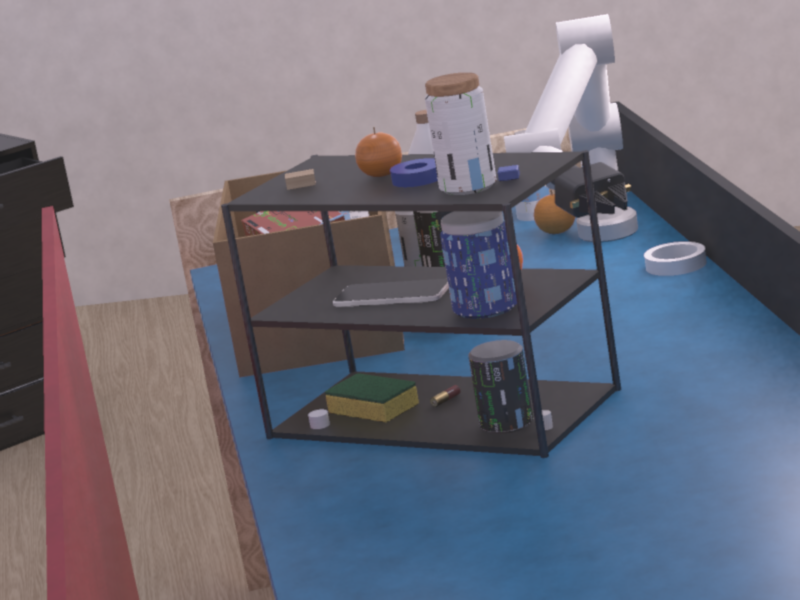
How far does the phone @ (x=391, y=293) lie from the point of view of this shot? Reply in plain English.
The depth is 2.92m.

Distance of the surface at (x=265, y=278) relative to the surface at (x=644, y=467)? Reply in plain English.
I'd say 0.78m.

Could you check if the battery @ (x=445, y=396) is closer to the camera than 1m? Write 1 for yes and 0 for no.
0

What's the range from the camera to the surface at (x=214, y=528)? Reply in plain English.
Approximately 4.47m.

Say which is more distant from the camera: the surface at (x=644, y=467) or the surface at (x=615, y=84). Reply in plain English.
Looks like the surface at (x=615, y=84).

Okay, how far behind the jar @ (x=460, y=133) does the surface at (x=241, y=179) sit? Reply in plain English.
It's 0.85m farther away.

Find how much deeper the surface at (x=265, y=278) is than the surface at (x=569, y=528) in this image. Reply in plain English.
It's 0.67m deeper.

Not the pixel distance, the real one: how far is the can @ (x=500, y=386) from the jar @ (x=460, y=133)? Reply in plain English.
0.35m

